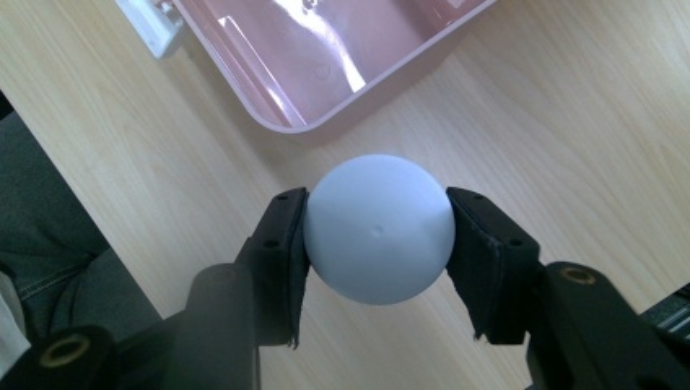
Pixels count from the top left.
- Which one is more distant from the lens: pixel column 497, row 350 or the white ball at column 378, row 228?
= pixel column 497, row 350
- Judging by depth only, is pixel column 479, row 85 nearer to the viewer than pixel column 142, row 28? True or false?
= False
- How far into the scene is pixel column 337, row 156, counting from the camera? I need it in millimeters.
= 298
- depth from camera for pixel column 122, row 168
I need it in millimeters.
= 298
